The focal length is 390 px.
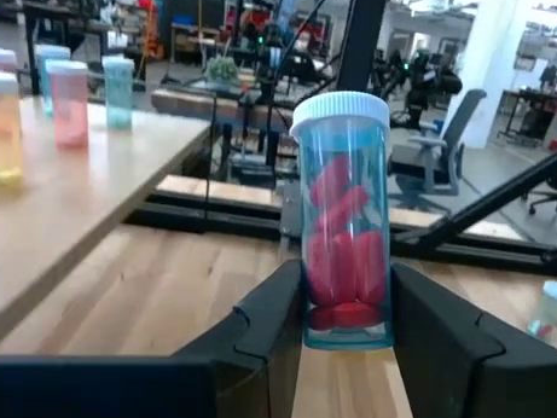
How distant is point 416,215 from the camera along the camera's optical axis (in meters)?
0.636

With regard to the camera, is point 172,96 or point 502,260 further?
point 172,96

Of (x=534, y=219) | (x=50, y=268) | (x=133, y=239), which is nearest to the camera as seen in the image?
(x=50, y=268)

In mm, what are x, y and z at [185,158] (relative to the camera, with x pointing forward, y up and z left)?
(361, 45, 83)

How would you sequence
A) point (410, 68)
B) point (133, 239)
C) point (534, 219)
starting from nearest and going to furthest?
point (133, 239)
point (410, 68)
point (534, 219)

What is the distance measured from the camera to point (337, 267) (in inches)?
3.68

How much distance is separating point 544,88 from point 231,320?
553.8 centimetres

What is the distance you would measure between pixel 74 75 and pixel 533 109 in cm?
539.7

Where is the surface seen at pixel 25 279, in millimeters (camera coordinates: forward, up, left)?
(161, -28, 98)

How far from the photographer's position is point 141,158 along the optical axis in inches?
12.40

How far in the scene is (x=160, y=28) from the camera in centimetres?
440.6

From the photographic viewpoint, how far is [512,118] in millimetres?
4576

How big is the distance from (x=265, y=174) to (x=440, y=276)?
2047 mm

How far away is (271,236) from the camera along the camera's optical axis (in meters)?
0.515

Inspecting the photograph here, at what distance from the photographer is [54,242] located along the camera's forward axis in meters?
0.189

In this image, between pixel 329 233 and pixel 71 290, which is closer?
pixel 329 233

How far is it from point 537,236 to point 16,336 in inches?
122.75

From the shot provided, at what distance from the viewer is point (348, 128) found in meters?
0.096

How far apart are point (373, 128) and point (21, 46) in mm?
5763

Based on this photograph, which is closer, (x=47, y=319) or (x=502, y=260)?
(x=47, y=319)

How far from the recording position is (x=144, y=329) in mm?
344

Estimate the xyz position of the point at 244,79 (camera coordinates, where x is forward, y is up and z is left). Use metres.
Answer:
(1.807, 0.591, 0.150)

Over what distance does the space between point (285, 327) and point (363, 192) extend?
0.133 ft
